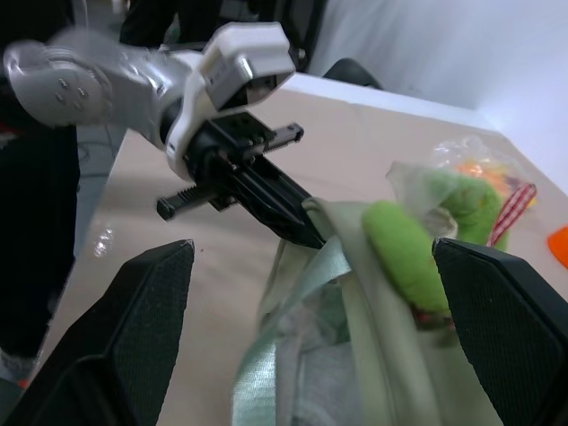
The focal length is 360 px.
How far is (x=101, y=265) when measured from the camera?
30.0 cm

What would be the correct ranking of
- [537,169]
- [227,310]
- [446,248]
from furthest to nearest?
[537,169], [227,310], [446,248]

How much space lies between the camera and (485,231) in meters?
0.166

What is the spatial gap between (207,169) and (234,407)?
13.8 centimetres

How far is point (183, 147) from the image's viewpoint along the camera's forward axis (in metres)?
0.232

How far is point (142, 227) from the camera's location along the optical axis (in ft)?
1.122

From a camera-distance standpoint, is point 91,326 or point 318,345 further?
point 318,345

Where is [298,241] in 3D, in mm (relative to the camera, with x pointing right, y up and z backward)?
(9, -18, -220)

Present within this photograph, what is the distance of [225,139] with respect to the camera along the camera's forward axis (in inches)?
8.70

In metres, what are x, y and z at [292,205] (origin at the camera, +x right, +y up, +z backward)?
(0.005, 0.004, -0.218)

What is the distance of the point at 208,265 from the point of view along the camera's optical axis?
32.7cm

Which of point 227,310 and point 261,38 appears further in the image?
point 227,310

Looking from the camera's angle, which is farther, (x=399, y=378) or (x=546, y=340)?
(x=399, y=378)

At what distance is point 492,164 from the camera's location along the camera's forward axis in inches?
23.16

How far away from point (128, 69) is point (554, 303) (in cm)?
24.5

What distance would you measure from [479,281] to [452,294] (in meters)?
0.014

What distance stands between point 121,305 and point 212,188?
6.57 inches

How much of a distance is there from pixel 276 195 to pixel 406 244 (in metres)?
0.100

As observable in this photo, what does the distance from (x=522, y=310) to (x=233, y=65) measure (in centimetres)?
16.9

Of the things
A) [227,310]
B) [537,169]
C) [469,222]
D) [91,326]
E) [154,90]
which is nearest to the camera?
[91,326]

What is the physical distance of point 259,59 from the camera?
0.622ft

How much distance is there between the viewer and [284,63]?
201mm

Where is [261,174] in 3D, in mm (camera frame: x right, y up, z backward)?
(-15, 25, -232)
